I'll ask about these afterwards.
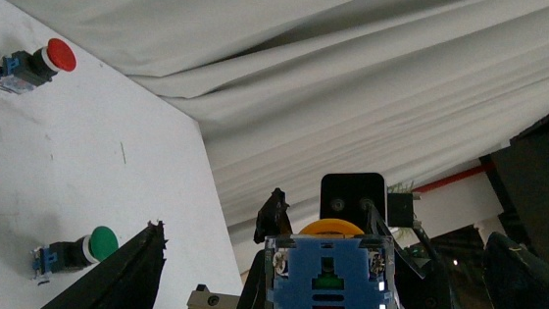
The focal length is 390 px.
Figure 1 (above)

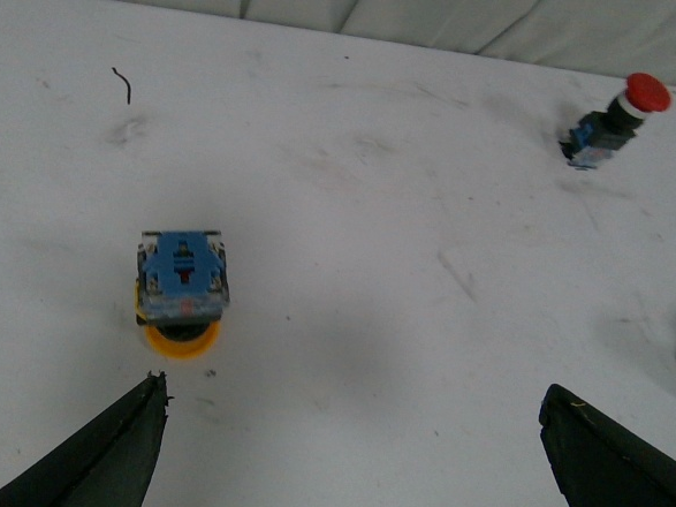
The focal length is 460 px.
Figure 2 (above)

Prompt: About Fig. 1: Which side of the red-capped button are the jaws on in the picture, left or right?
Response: right

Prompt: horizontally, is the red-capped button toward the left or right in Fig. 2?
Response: right

